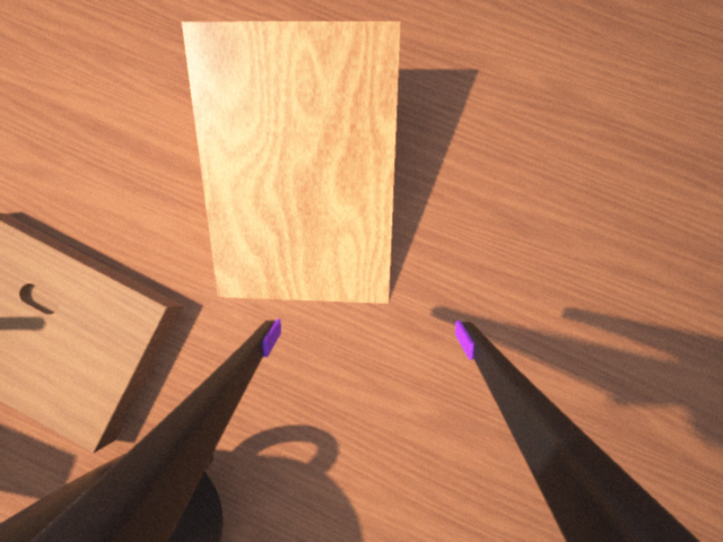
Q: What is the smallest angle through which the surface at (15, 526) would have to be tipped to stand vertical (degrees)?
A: 1
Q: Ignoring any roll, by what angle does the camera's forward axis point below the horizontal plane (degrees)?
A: 86
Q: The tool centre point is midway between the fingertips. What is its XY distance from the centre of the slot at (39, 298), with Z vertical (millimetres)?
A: 202
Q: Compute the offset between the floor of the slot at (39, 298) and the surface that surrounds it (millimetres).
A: 5
